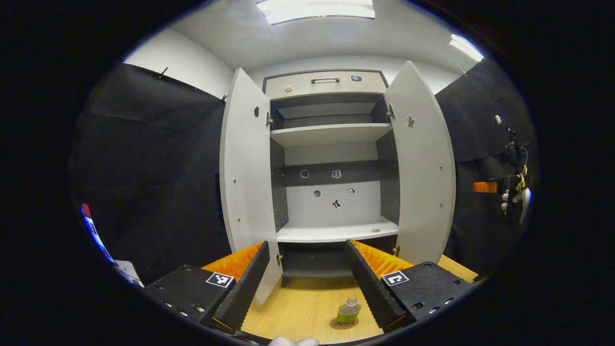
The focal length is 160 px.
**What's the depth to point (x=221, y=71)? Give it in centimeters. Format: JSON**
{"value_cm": 129.4}

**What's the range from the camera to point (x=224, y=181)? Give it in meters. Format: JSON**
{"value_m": 0.280}

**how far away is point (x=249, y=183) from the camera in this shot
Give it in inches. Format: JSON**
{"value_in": 14.9}

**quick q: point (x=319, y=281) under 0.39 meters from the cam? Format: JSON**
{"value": false}

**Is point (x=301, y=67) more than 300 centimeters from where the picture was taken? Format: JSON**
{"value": false}

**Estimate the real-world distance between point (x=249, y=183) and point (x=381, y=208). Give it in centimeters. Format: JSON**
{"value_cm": 65.1}

